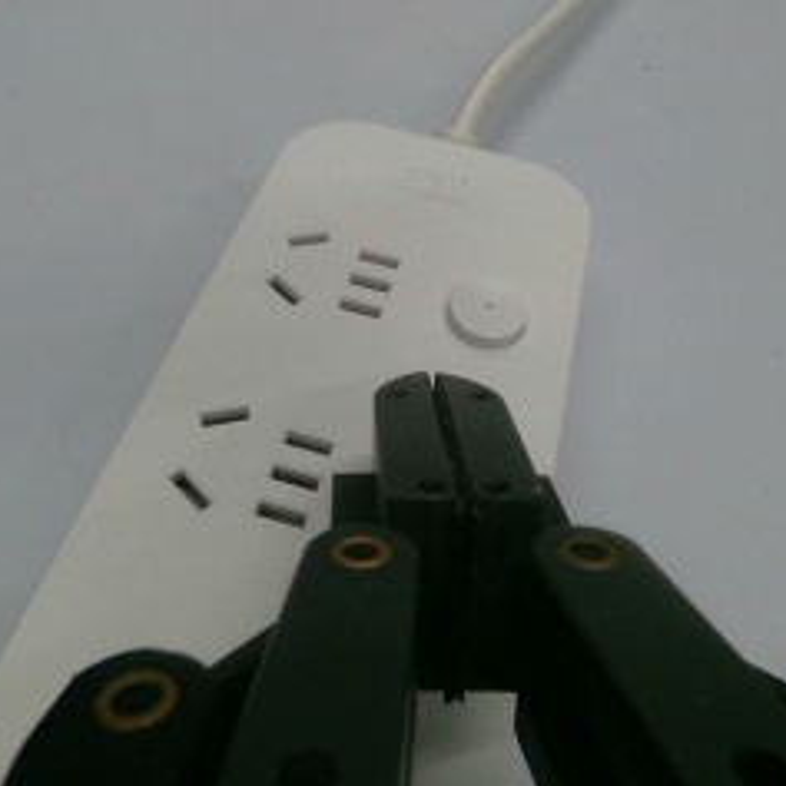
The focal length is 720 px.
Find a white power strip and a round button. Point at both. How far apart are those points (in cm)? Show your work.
White power strip: pixel (399, 270), depth ~ 13.7 cm
Round button: pixel (489, 310), depth ~ 13.1 cm
Difference in the image plane ~ 1.8 cm
Depth difference = 13.7 - 13.1 = 0.6 cm
Total distance = sqrt(difference in the image plane**2 + depth difference**2) = sqrt(1.8**2 + 0.6**2) = 1.9 cm
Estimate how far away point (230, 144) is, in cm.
20.2
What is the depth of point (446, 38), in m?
0.24
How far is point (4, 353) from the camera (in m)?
0.16
